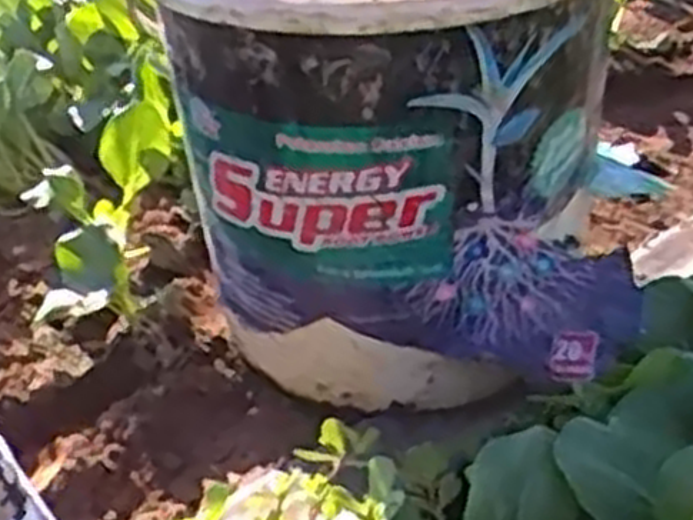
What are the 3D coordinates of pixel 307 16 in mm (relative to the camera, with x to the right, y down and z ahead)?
(-20, -127, 562)

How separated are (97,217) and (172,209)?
0.358 ft

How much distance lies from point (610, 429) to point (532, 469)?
42 mm

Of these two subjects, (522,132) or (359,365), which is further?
(359,365)

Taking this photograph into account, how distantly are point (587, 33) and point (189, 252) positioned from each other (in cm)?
40.8

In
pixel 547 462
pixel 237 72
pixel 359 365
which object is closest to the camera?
pixel 547 462

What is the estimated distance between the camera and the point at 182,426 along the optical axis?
0.752 metres

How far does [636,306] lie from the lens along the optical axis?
0.648 meters

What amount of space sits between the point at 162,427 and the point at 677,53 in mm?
674

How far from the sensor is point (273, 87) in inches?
23.90

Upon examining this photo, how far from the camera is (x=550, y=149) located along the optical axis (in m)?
0.665

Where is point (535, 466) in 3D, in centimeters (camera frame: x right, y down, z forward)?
(9.1, 9.9, 53.6)

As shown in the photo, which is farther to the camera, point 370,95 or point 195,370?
point 195,370

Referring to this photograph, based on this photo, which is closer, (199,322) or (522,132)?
(522,132)

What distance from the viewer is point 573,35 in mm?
611

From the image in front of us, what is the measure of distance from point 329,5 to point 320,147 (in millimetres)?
93

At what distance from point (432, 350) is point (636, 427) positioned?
183mm

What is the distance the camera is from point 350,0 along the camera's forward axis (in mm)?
550

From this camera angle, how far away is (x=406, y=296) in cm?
67.9

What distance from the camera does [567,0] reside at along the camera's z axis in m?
0.584

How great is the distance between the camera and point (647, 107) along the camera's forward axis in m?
1.053

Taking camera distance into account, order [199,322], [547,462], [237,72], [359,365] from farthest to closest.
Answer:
[199,322] > [359,365] > [237,72] > [547,462]

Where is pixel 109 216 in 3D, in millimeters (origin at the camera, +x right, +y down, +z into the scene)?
(-183, -34, 836)
